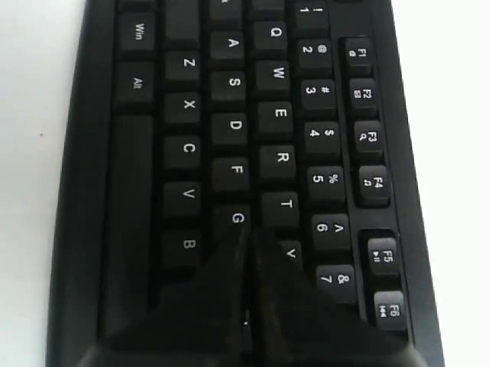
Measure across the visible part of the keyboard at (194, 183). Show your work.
True size ≈ 14.3 cm
Edge pixels: (61, 183), (416, 183)
Size in the image = 416 - 61 = 355 px
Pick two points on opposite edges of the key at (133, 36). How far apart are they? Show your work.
True size ≈ 1.6 cm
Edge pixels: (118, 36), (155, 36)
Size in the image = 155 - 118 = 37 px
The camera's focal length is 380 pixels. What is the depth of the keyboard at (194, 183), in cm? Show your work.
Distance from the camera = focal length · true size / size in the image = 380 · 14.3 / 355 = 15.3 cm
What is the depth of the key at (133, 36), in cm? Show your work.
Distance from the camera = focal length · true size / size in the image = 380 · 1.6 / 37 = 16.4 cm
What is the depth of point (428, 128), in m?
0.177
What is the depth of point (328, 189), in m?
0.148
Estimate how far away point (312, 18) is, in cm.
16.6
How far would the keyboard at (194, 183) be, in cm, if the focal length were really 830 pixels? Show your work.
Distance from the camera = focal length · true size / size in the image = 830 · 14.3 / 355 = 33.4 cm
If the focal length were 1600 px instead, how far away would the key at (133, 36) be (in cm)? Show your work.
Distance from the camera = focal length · true size / size in the image = 1600 · 1.6 / 37 = 69.2 cm
